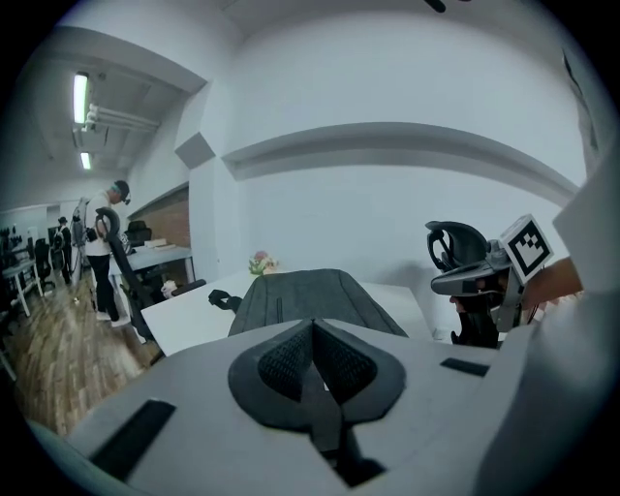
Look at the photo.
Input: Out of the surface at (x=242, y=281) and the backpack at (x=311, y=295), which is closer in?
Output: the backpack at (x=311, y=295)
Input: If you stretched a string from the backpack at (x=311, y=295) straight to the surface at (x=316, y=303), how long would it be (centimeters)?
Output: approx. 3.0cm
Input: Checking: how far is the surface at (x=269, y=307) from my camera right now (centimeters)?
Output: approx. 32.8cm
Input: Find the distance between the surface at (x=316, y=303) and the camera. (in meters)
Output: approx. 0.339m
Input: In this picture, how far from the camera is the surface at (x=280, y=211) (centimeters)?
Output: approx. 89.9cm
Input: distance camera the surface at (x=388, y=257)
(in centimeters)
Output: approx. 71.9cm
